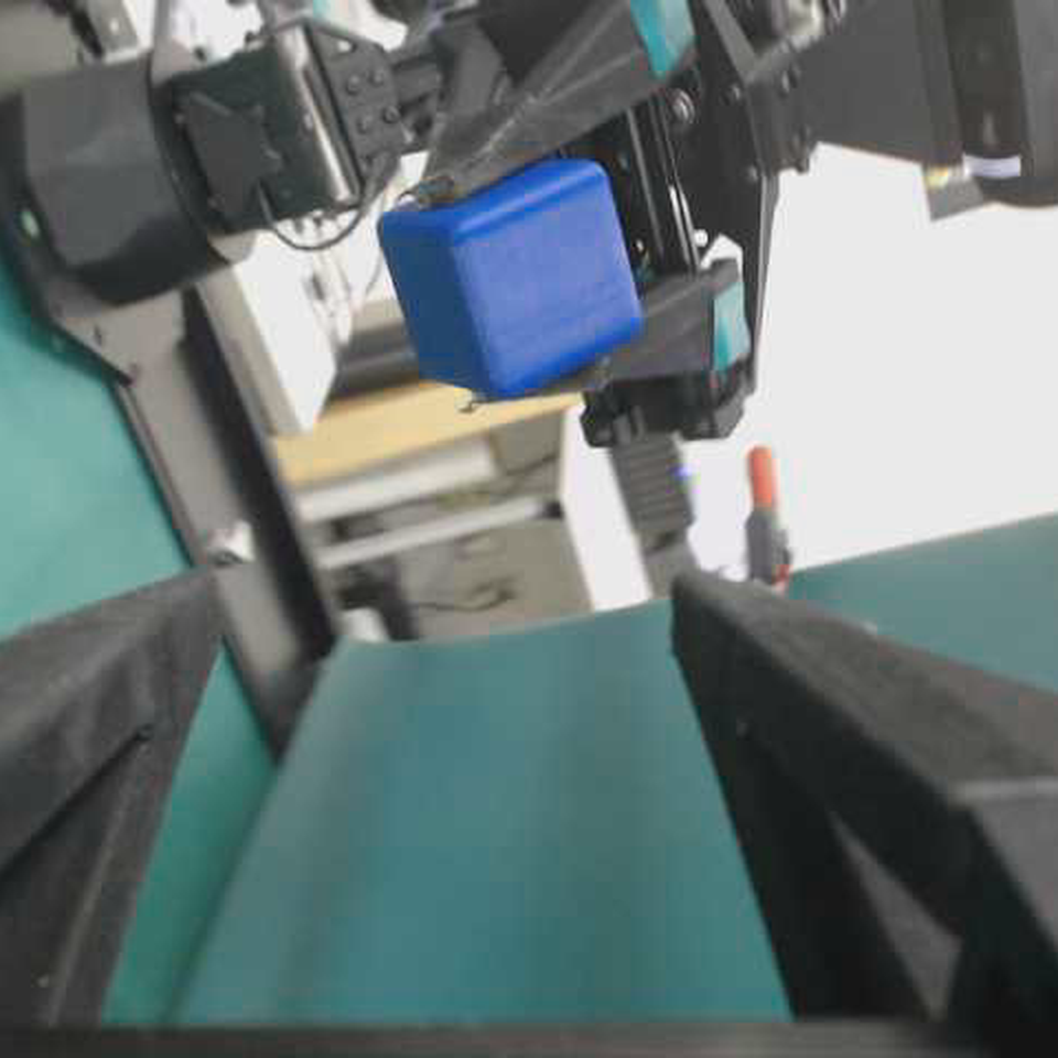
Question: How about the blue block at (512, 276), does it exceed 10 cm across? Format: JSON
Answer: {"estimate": false}

